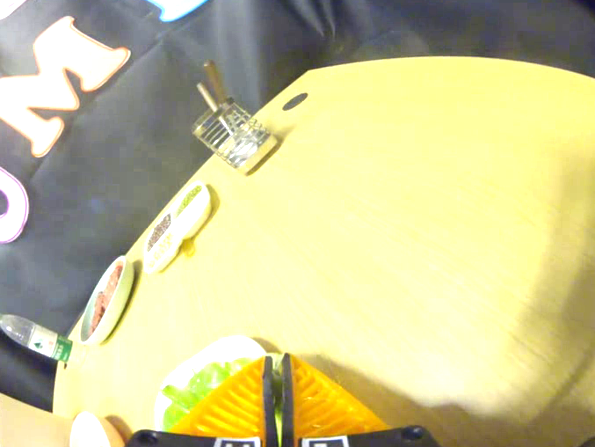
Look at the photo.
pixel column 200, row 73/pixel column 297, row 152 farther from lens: Pixel column 200, row 73
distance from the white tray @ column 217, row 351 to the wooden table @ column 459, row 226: 7.4 in
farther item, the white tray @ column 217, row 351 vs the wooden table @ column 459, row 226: The white tray
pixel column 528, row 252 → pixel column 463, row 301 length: 1.7 in
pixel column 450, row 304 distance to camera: 4.7 in
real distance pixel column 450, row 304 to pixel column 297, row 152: 11.0 in
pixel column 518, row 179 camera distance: 5.2 in
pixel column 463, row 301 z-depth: 4.6 in
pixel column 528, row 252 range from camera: 4.2 in
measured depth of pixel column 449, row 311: 4.6 in
